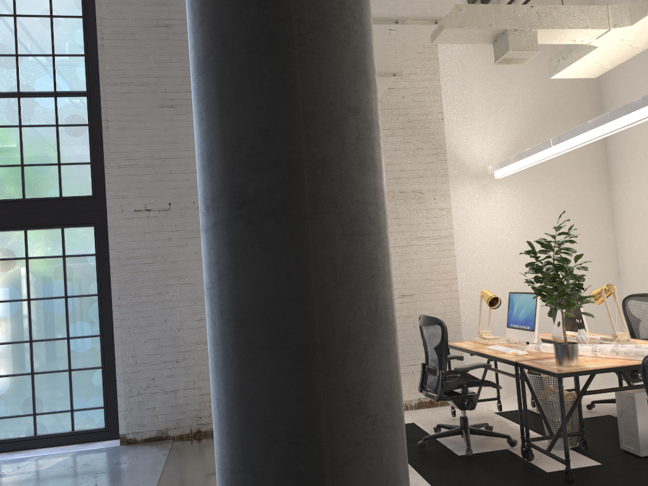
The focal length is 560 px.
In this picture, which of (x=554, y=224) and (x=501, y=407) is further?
(x=554, y=224)

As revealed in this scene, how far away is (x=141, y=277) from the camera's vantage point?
18.4ft

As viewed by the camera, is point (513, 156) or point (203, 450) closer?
point (203, 450)

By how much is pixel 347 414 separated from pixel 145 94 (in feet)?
17.0

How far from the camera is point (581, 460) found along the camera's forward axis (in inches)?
162

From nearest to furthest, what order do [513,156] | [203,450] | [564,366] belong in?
[564,366] → [203,450] → [513,156]

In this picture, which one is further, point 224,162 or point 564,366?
point 564,366

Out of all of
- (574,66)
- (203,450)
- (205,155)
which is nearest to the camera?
(205,155)

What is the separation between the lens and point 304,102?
135 centimetres

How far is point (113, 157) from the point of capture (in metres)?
5.63

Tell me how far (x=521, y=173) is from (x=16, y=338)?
568 centimetres

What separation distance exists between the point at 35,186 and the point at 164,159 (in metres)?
1.39

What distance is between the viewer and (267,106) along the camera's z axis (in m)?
1.35

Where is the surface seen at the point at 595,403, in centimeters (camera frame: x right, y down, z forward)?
(260, 145, 537)

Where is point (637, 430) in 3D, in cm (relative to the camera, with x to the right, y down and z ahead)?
(227, 130, 406)

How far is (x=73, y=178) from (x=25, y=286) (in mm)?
1207

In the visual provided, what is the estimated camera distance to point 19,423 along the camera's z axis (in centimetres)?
563

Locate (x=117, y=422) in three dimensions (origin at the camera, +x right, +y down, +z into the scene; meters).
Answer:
(-2.11, 1.74, 5.73)

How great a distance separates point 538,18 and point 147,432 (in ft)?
16.3

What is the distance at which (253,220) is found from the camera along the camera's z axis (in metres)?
1.35

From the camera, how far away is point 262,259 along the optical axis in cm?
134

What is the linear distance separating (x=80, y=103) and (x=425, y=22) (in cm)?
404

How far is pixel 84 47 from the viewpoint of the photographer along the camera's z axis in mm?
5906
